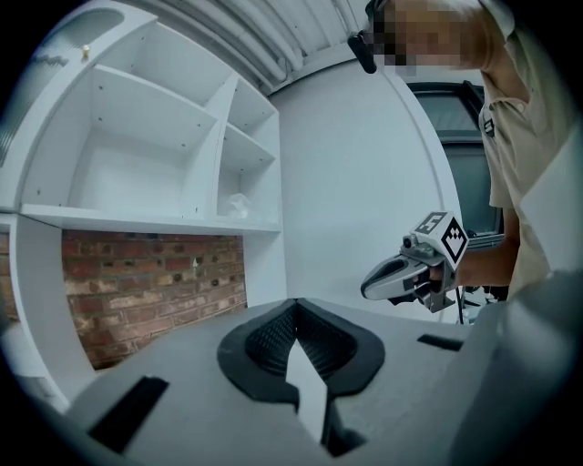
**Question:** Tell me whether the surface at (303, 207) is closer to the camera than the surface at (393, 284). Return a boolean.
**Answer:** false

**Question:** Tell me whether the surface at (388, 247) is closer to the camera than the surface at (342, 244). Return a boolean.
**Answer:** true

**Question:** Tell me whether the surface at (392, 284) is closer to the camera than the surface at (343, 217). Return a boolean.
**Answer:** true

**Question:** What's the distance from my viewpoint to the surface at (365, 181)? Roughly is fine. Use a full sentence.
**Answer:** From the lens, the surface at (365, 181) is about 70 cm away.

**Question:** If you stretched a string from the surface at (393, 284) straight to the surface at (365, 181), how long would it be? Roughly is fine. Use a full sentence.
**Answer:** The distance from the surface at (393, 284) to the surface at (365, 181) is 69 cm.

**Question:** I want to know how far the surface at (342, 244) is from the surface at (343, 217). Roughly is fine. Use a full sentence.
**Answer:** The actual distance between the surface at (342, 244) and the surface at (343, 217) is close to 16 cm.

